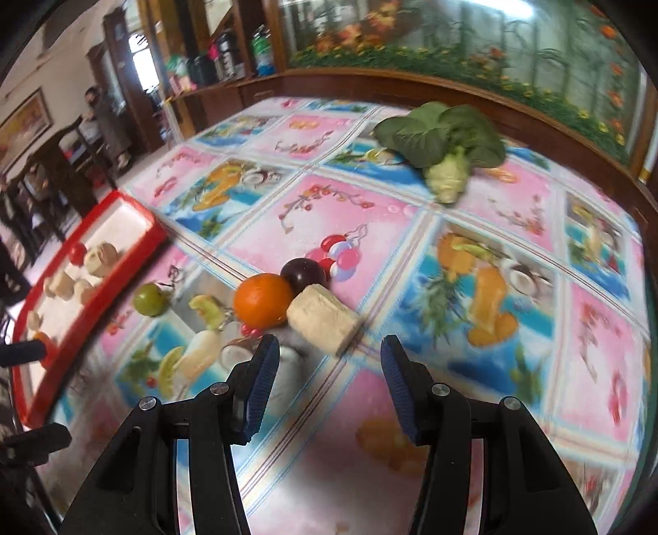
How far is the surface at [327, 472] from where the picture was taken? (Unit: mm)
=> 100mm
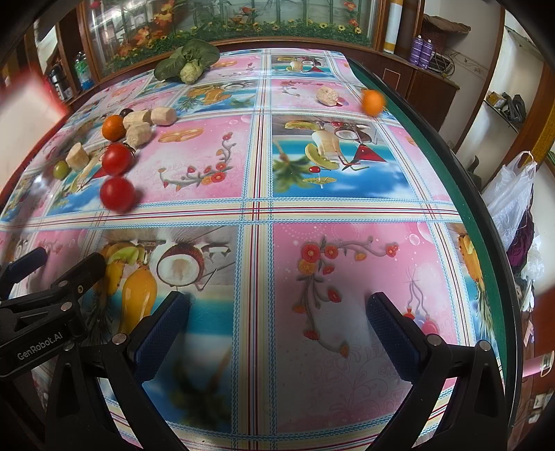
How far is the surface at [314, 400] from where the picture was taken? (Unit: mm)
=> 79mm
